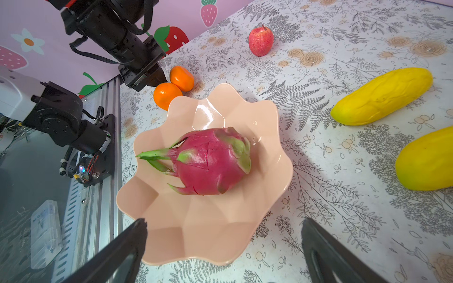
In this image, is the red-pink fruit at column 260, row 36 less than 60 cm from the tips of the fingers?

Yes.

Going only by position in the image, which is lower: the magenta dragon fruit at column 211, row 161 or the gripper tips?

The gripper tips.

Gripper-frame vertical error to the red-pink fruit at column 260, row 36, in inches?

4.5 in up.

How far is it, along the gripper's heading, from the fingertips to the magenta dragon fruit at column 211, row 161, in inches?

3.6 in.

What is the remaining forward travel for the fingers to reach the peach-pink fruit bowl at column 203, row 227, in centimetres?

7.5 cm.

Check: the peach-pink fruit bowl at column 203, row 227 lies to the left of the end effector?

Yes.

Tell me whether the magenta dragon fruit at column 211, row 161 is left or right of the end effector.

Left.

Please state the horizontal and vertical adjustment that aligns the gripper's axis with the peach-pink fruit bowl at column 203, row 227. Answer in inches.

1.0 in to the left, 4.1 in down.

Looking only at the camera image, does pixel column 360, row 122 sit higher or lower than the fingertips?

Higher.

